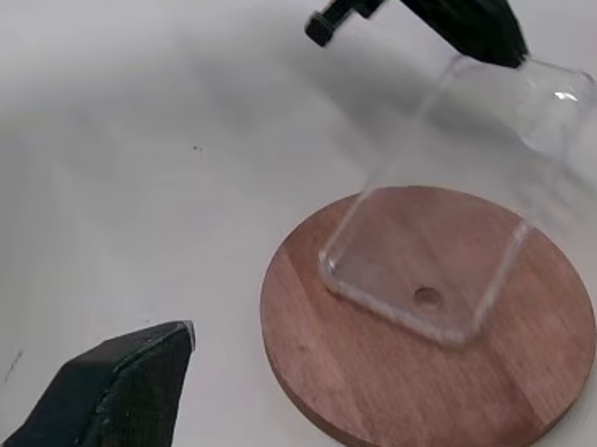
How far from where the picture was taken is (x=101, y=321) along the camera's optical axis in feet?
0.928

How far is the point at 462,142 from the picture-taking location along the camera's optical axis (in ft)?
1.184

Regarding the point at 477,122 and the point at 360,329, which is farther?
the point at 477,122

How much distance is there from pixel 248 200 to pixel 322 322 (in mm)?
91

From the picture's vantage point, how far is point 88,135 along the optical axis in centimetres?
36.9

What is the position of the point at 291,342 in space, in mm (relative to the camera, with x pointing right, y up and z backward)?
(-2, -49, -261)

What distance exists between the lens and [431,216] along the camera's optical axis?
306mm

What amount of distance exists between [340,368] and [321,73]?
21.6 cm

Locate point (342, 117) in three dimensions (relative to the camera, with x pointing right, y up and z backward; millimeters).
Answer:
(26, 61, -377)

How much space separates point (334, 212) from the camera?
0.309 m

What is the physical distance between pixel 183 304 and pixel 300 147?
0.387 ft

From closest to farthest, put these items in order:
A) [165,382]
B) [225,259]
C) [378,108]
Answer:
[165,382] → [225,259] → [378,108]

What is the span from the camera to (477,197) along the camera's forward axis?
315 millimetres

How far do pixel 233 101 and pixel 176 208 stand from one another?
92 mm

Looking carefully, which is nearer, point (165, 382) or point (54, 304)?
point (165, 382)

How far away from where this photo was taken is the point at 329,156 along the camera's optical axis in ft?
1.160

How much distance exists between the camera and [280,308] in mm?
274

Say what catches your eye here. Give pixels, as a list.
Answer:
- clear phone case (464, 192)
